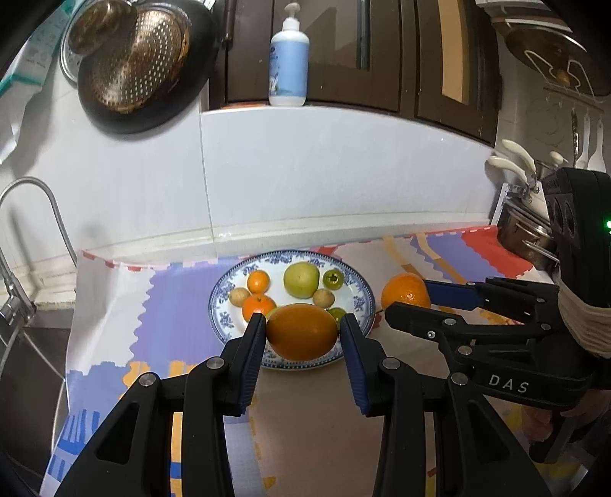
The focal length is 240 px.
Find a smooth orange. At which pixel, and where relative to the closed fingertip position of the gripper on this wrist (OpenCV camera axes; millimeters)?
(302, 333), offset (0, 1, -19)

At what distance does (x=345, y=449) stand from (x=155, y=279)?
1.184 feet

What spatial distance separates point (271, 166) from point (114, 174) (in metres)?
0.258

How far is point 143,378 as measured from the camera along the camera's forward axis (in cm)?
6.3

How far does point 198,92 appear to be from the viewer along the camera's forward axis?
0.236 m

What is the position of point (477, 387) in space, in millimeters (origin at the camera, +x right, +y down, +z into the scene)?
(61, 44, 55)

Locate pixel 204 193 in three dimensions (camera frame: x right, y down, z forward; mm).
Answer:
(-150, -102, 329)

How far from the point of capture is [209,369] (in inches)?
2.87

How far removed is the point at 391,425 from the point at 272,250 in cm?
36.1

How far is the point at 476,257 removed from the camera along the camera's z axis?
422mm

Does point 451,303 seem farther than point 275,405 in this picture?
No

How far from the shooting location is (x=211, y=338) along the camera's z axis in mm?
256

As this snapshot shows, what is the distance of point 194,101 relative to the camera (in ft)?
0.808

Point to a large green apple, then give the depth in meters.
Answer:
[302,279], 0.298 meters

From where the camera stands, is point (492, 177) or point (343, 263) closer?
point (343, 263)

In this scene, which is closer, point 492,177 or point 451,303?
point 451,303

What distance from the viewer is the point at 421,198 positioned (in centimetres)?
43.6

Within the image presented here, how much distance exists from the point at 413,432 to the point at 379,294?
296 millimetres

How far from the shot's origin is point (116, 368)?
0.196 meters

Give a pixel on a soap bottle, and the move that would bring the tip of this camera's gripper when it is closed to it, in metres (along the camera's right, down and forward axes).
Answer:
(289, 65), offset (-0.019, -0.316, 0.123)

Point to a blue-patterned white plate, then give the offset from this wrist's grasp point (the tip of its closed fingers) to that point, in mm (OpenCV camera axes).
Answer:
[355,285], offset (76, 2, 198)
